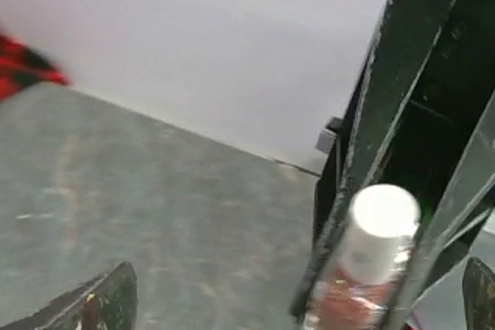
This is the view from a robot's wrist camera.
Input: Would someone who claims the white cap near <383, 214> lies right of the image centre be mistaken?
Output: No.
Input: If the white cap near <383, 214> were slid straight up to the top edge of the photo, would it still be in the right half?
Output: Yes.
